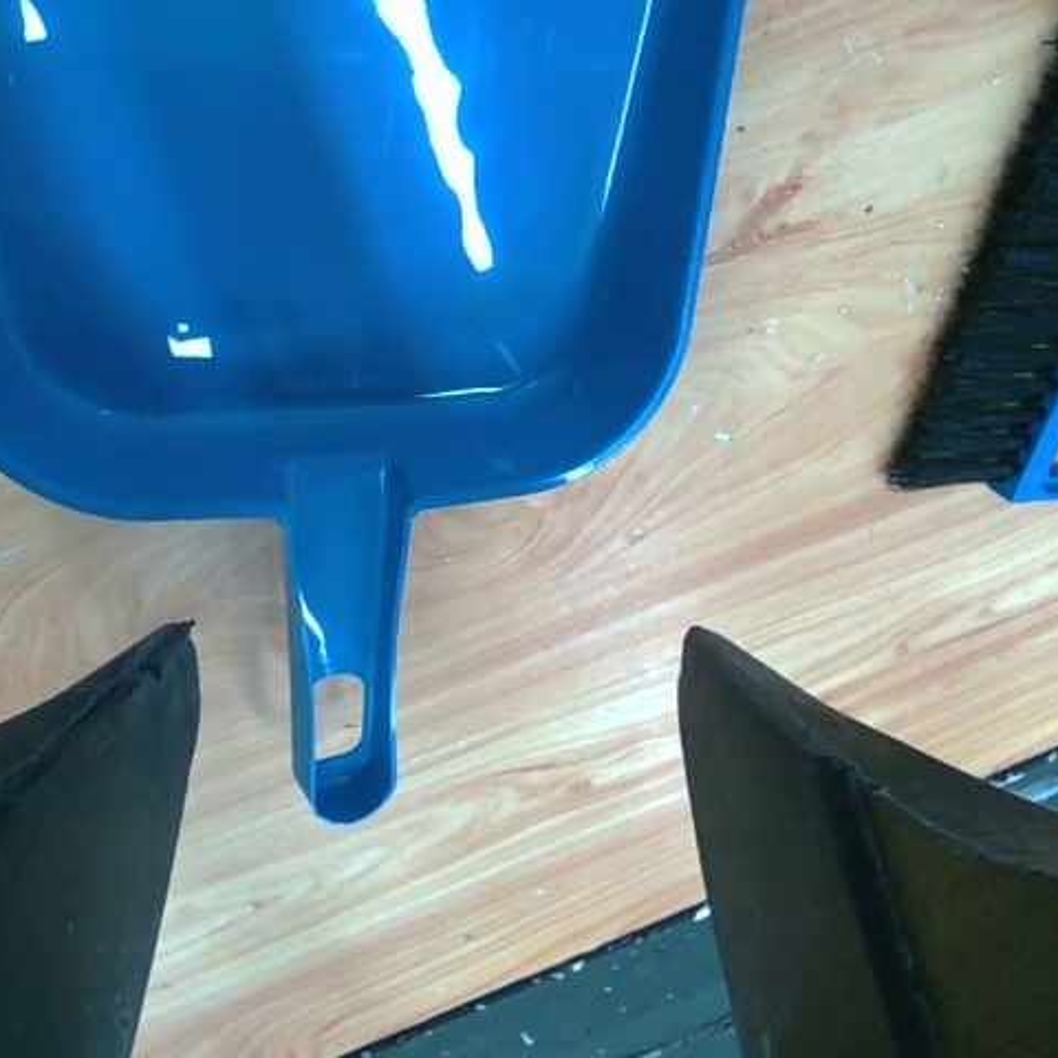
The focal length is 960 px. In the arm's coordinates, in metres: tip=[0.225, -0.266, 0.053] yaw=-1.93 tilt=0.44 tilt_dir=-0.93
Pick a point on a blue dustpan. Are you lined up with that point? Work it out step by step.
Blue dustpan: at (292, 232)
Where the gripper would land: (413, 585)
Gap right in the picture ≈ -0.014 m
Gap up in the picture ≈ 0.055 m
Picture right, in the arm's axes = (cos(yaw), sin(yaw)) = (cos(-1.93), sin(-1.93)) = (-0.352, -0.936)
Picture up, in the arm's axes = (-sin(yaw), cos(yaw)) = (0.936, -0.352)
Move = gap right * picture right + gap up * picture up = -0.014 * (-0.352, -0.936) + 0.055 * (0.936, -0.352) = (0.056, -0.006) m
Target = tip + move = (0.225, -0.266) + (0.056, -0.006) = (0.281, -0.272) m
Distance to move = sqrt(0.056^2 + (-0.006)^2) = 0.056 m
Lined up (within 0.02 m)? 0.056 >= 0.02, so no
